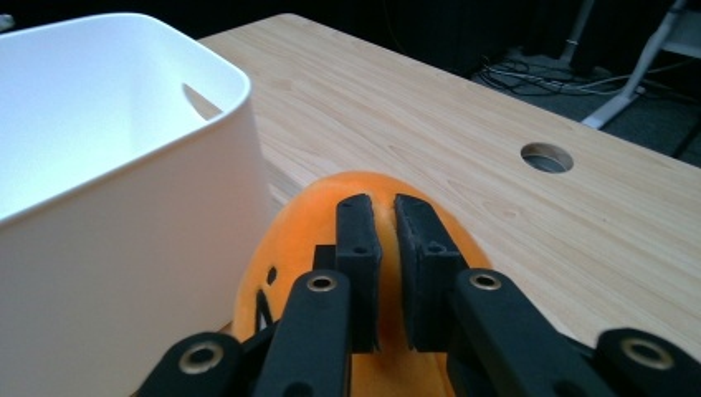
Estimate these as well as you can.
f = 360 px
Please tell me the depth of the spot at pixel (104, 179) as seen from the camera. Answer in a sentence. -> I'd say 0.123m.
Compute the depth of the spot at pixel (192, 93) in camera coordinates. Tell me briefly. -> Roughly 0.248m from the viewpoint.
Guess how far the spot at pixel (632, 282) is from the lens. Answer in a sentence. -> It's 0.257m away.
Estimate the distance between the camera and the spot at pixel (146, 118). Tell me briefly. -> Around 0.283m.
